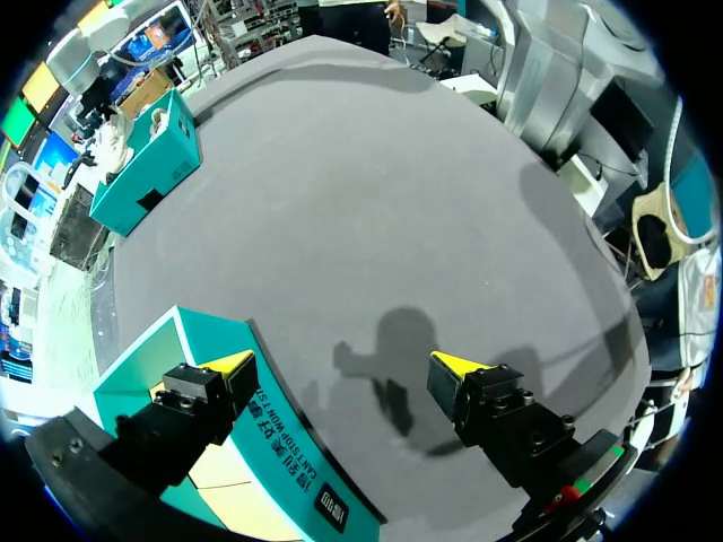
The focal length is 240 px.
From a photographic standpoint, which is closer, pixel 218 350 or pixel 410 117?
pixel 218 350

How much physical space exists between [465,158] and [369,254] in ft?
0.82

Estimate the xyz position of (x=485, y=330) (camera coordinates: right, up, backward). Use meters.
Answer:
(0.171, -0.078, -0.271)

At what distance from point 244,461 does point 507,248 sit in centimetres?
40.1

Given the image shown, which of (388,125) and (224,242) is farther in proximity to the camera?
(388,125)

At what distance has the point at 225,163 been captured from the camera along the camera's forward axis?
1.374ft

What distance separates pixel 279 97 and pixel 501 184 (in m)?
0.55

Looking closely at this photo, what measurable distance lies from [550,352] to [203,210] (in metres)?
0.64

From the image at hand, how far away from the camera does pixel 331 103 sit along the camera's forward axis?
43.8 centimetres

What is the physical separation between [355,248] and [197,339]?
0.742ft

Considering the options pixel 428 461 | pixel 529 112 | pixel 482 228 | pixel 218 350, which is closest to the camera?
pixel 218 350

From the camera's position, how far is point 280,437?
199 millimetres

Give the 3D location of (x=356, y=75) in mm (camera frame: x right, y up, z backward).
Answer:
(7, 513, -473)

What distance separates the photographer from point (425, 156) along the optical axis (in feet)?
1.19

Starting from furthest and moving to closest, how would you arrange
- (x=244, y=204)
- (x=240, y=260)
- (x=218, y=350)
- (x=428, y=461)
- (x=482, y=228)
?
(x=244, y=204) > (x=240, y=260) > (x=482, y=228) > (x=428, y=461) > (x=218, y=350)

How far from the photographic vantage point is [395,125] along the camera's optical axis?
15.42 inches

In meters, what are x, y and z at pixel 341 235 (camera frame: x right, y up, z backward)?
(-0.017, 0.049, -0.333)

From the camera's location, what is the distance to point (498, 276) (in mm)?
289

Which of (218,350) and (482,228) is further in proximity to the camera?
(482,228)

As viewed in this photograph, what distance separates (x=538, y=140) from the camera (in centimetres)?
53.0

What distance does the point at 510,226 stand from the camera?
1.009 feet

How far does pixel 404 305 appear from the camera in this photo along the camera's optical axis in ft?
0.97

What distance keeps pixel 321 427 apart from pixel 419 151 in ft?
1.47
